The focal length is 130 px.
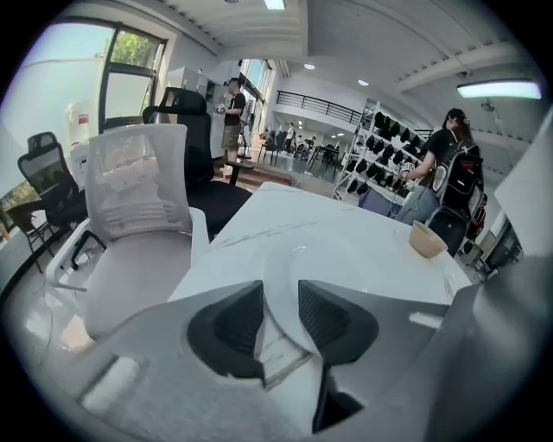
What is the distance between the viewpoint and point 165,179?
39.1cm

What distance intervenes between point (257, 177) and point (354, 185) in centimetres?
179.4

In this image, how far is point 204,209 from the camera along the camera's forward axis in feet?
2.274

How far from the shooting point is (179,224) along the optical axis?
0.478 metres

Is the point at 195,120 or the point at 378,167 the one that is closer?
the point at 195,120

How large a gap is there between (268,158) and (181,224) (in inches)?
124.46

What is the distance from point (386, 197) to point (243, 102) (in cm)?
247.2

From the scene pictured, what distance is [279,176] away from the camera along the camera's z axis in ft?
8.511

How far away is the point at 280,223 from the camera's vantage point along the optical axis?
0.204 metres

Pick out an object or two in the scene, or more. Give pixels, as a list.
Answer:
- brown bowl (428, 239)
- grey office chair (137, 198)

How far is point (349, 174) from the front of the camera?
2.161m

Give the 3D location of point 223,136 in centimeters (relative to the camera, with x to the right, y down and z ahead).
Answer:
(-99.2, -142.9, 201.6)

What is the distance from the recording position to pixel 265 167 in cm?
296.7

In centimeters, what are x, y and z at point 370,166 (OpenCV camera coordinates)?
(155.1, -86.4, 188.1)

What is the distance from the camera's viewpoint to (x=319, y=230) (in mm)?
212

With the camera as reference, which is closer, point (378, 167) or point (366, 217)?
point (366, 217)

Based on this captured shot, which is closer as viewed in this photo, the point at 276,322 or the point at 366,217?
the point at 276,322

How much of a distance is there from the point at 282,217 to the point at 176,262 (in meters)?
0.443
